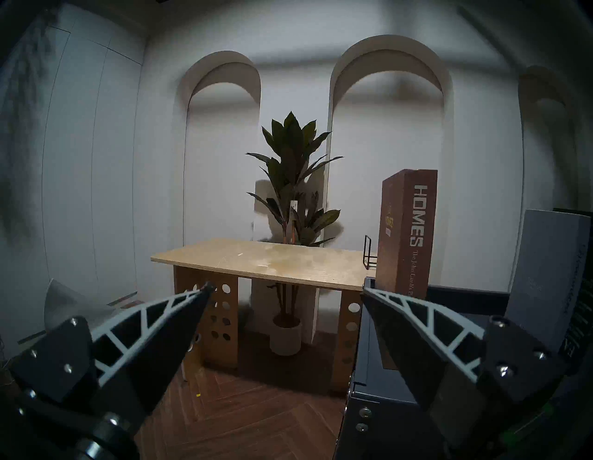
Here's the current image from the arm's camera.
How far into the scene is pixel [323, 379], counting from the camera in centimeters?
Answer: I'd say 126 cm.
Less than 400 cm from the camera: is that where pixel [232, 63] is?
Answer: yes
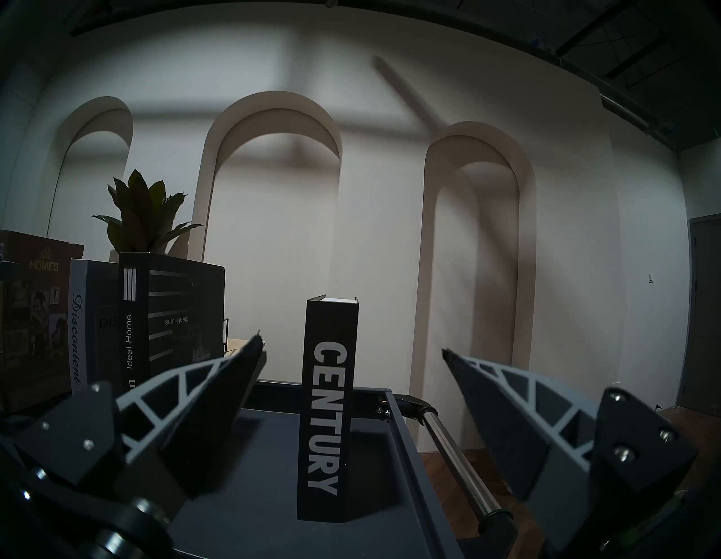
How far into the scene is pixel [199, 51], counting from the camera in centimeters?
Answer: I'd say 146 cm.
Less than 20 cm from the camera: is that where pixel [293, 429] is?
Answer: no
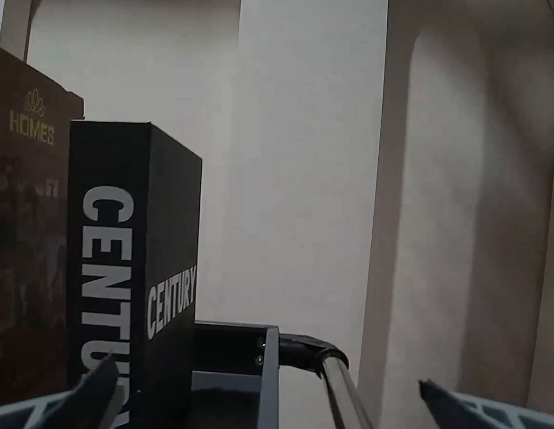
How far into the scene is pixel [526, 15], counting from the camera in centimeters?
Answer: I'd say 182 cm.
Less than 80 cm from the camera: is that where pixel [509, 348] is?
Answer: no
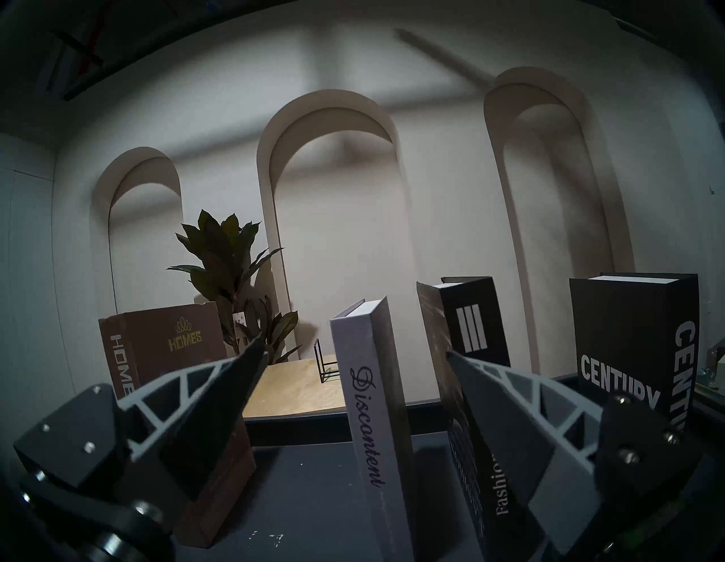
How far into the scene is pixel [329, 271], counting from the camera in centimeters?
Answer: I'd say 165 cm.
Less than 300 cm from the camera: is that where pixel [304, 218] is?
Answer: yes
